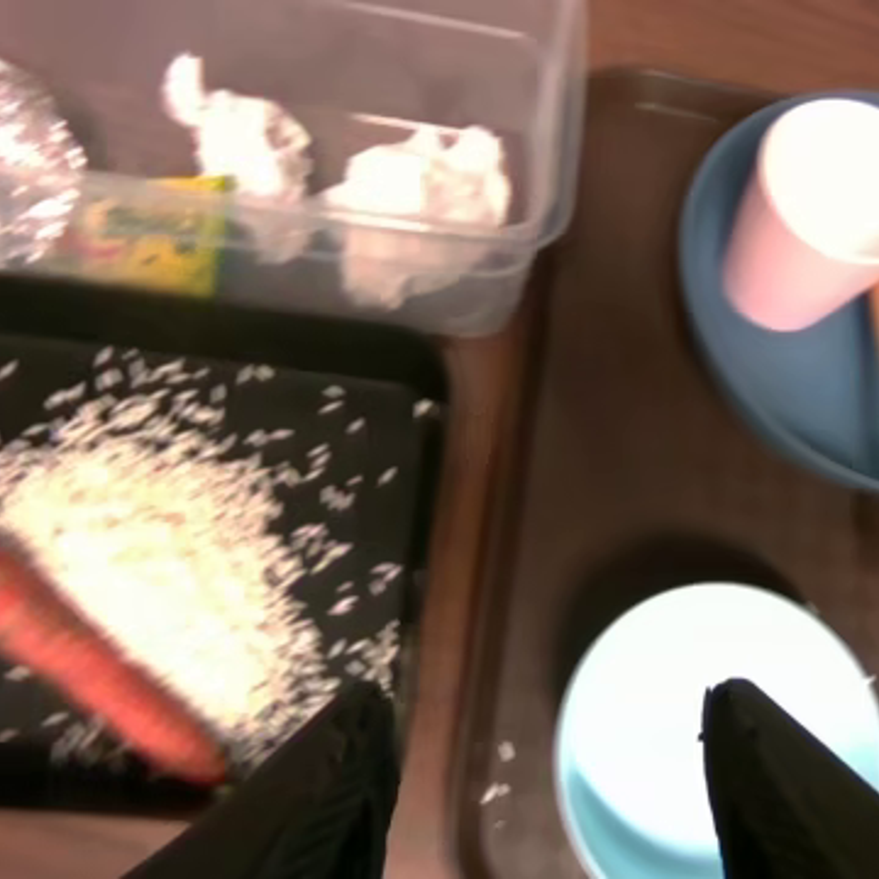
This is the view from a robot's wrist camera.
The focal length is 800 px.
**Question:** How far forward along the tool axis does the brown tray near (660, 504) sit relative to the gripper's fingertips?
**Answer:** Roughly 9.1 inches ahead of the tips.

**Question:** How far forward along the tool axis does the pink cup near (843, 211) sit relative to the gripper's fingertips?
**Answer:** Roughly 10.9 inches ahead of the tips.

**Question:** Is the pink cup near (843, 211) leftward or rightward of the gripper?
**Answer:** The answer is right.

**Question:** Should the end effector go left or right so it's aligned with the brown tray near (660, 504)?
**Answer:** It's right for the brown tray near (660, 504).

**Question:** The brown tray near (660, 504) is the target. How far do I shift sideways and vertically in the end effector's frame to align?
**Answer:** You'd move 2.0 inches to the right and 4.2 inches down.

